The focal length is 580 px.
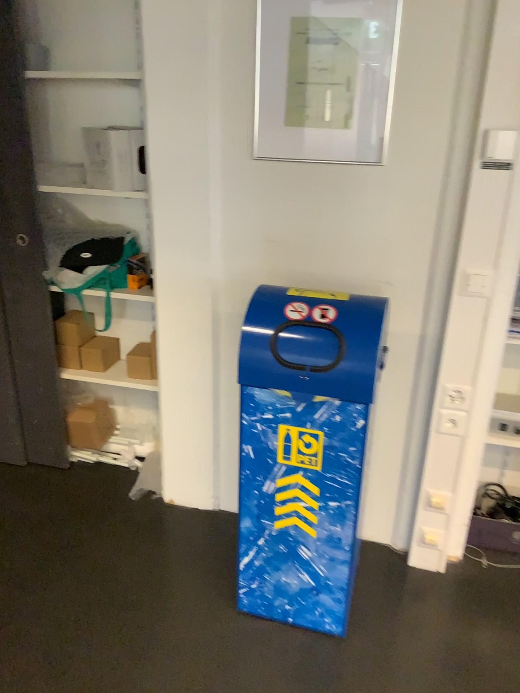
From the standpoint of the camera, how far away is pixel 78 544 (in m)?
2.19

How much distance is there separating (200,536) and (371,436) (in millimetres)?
779

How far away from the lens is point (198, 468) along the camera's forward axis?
2328mm

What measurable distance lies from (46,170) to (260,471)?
4.80ft

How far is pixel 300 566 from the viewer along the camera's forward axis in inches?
70.2

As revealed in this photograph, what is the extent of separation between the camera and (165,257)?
2029mm

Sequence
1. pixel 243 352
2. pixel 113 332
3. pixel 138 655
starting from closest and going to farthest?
pixel 243 352 < pixel 138 655 < pixel 113 332

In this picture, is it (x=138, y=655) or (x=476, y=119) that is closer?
(x=476, y=119)

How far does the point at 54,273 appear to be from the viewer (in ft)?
7.66

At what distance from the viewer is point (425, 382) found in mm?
1950

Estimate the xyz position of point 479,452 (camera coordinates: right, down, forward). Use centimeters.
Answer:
(78, 40, 205)

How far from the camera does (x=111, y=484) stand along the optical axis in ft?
8.32

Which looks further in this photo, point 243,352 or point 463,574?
point 463,574

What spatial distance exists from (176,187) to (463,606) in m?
1.73

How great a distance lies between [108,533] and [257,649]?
0.77 m

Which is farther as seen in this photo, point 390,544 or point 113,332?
point 113,332

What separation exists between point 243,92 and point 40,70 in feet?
3.28

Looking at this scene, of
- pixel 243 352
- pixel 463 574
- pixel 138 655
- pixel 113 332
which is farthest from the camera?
pixel 113 332

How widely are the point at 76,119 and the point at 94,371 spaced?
104 centimetres

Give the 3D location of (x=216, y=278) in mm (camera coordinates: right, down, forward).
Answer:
(-148, -211, 2021)

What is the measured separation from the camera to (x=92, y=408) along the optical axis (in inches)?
106

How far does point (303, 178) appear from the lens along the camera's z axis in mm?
1839

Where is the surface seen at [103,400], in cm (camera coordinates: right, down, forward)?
(-74, 29, 274)
